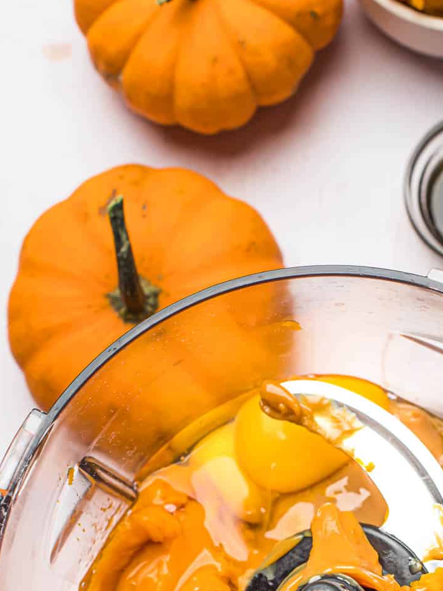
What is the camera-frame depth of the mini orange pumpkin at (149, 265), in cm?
65.4
